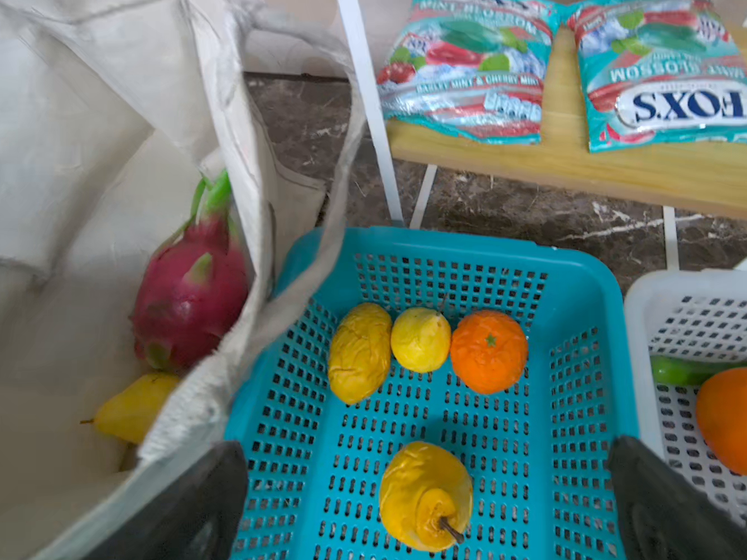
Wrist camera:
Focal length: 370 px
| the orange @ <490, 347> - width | 65 millimeters |
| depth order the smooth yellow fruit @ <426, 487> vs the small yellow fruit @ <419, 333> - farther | the small yellow fruit |
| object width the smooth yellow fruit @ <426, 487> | 67 millimeters |
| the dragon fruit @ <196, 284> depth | 324 millimeters |
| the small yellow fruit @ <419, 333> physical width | 52 millimeters |
